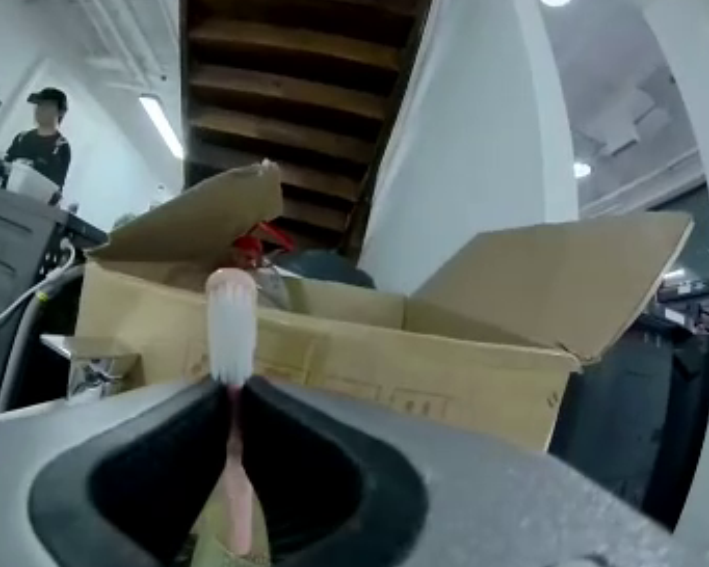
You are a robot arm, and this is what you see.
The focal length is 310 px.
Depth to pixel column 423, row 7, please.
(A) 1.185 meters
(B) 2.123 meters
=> (A) 1.185 meters
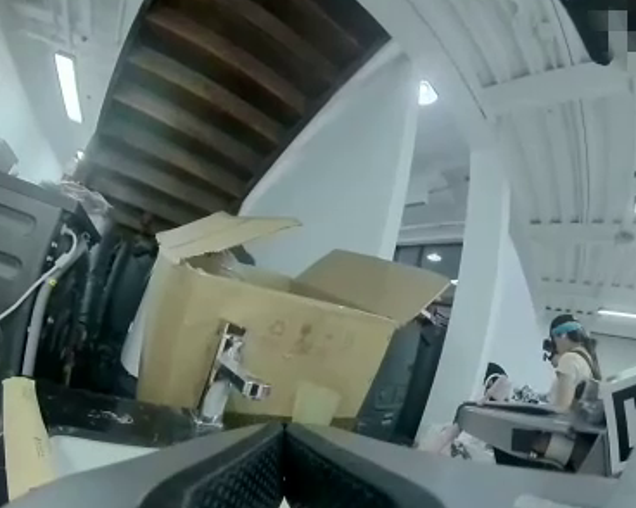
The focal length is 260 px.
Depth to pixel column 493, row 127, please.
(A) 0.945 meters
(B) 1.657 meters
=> (B) 1.657 meters
